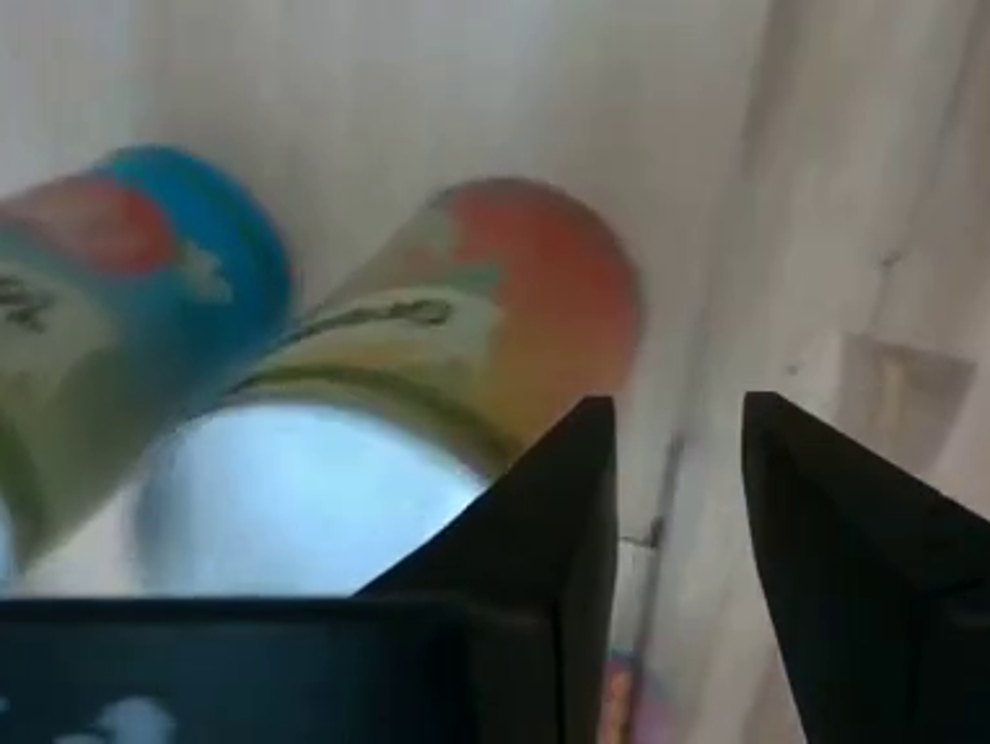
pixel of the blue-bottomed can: [76, 304]
